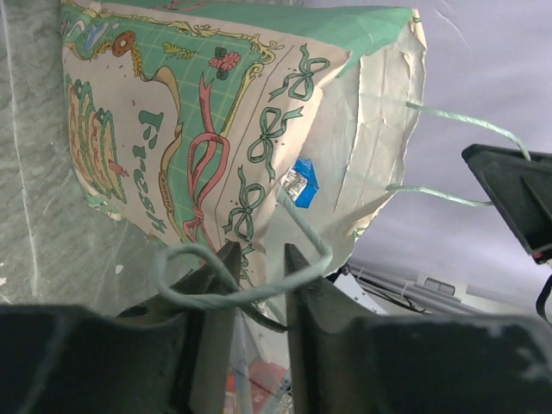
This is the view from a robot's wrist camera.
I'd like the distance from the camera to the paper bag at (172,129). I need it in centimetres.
Around 17.9 centimetres.

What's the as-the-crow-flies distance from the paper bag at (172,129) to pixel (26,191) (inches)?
About 7.4 inches apart.

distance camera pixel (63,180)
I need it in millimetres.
That's 303 millimetres.

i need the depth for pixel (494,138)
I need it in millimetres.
It's about 523 millimetres away.

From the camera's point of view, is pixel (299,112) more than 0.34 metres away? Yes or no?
No

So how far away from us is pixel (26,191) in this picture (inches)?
Estimated at 11.1 inches.

